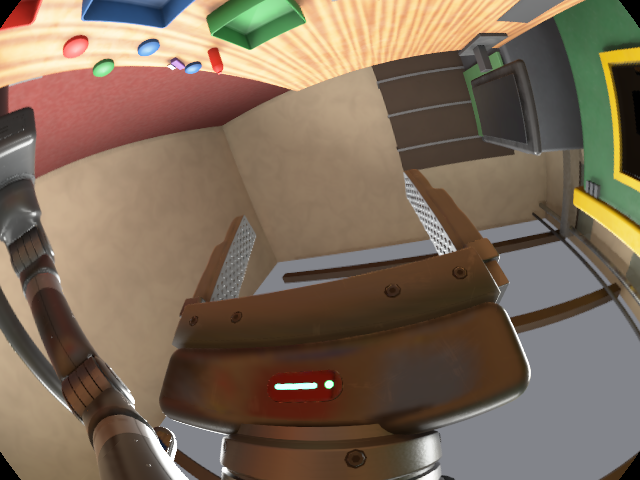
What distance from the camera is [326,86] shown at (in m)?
3.159

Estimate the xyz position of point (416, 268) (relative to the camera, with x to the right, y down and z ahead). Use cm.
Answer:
(2.9, 0.8, 6.4)

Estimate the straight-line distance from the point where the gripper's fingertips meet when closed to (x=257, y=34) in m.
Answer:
0.479

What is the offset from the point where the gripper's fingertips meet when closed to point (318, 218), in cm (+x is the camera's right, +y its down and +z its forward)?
(-3.1, -38.2, 419.6)

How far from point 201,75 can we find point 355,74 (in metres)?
2.391

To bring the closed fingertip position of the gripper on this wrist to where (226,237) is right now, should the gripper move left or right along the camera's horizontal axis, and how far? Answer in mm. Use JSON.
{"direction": "left", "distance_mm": 63}

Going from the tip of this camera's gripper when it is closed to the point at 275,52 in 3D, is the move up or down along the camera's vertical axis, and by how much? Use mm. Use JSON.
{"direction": "up", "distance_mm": 511}

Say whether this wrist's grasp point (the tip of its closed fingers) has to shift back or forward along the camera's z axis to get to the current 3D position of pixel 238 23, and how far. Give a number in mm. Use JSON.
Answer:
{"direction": "forward", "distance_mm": 141}

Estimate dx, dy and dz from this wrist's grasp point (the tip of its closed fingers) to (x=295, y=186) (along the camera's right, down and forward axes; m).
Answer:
(-0.454, -0.962, 4.013)

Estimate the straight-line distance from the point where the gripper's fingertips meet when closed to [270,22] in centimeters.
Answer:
48.0

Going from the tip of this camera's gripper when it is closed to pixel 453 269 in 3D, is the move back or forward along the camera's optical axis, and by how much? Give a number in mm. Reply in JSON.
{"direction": "back", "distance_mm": 94}

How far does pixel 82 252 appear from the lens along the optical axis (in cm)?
153.8

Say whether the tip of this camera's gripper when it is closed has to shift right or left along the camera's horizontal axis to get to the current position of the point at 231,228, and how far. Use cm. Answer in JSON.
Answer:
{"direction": "left", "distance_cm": 6.1}

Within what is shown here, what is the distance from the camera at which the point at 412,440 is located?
0.106ft

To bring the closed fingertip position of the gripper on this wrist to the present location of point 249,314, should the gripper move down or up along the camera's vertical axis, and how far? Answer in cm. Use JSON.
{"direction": "down", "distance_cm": 4.8}

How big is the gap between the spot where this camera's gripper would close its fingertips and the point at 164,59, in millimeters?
502

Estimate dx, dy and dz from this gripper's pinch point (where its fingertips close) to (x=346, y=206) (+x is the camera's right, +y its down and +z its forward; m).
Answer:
(0.470, -0.574, 3.925)

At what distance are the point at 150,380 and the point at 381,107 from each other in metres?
5.017

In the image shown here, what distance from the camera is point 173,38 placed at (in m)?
0.248

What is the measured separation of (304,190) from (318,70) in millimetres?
3396
